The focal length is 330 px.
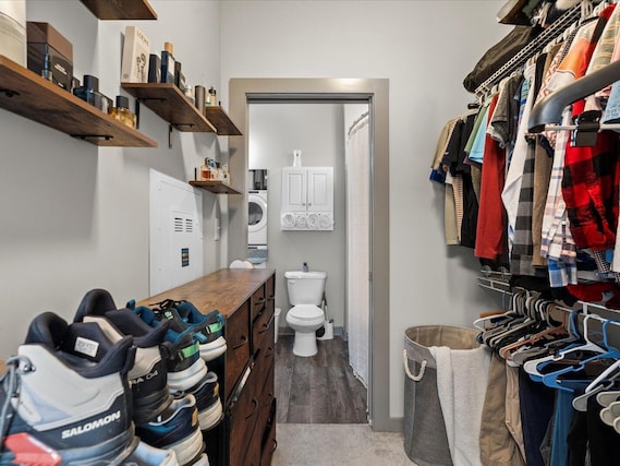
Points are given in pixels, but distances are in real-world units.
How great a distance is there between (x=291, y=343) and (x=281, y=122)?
8.07 ft

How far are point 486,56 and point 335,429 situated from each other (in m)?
2.31

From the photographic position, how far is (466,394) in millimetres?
1665

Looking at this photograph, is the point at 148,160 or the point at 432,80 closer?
the point at 148,160

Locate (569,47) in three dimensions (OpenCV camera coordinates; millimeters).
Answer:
(886, -633, 1110)

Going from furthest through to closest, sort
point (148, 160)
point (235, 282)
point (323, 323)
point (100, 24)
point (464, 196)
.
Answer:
point (323, 323), point (464, 196), point (235, 282), point (148, 160), point (100, 24)

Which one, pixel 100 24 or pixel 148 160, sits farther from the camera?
pixel 148 160

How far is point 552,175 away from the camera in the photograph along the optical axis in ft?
3.44

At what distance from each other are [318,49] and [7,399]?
2253 millimetres

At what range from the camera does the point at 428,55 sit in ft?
6.90

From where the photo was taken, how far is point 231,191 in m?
1.91

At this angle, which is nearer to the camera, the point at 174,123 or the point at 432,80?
the point at 174,123

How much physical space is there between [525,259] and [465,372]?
30.6 inches

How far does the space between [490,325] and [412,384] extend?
526 millimetres

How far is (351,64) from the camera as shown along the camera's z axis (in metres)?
2.12

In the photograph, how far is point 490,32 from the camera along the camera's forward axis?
2.11 m

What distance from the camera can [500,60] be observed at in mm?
1598

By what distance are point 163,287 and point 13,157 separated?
2.32ft

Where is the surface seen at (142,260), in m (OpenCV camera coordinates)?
(-0.57, 0.09, 1.12)

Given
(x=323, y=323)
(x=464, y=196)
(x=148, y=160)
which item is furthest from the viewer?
(x=323, y=323)

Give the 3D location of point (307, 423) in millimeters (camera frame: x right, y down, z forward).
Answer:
(-14, 1222, 2102)

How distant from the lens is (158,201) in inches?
48.6

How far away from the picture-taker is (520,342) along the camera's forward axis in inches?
56.4
